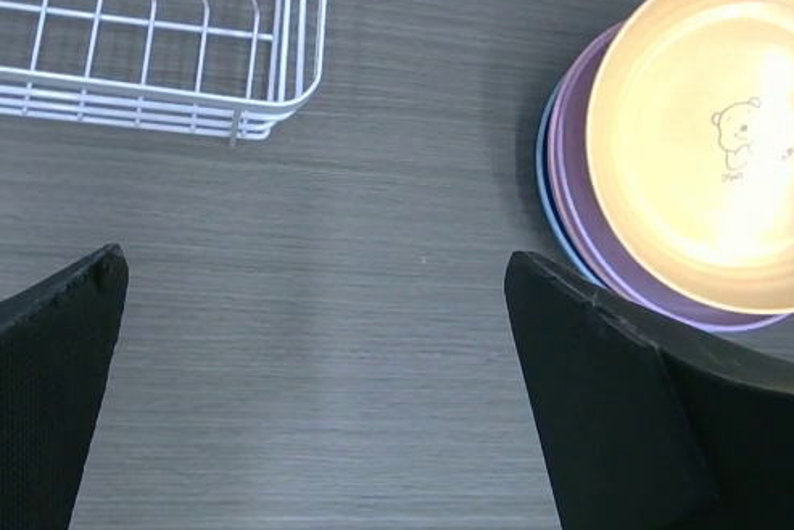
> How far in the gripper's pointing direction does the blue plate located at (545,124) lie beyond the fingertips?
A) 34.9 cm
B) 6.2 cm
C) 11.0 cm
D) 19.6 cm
D
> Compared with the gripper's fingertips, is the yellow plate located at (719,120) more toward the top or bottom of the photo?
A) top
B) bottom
A
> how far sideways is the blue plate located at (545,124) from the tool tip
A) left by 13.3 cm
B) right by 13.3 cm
B
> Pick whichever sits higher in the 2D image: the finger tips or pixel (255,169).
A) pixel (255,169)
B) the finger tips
A
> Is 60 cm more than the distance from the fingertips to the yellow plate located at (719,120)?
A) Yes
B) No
A
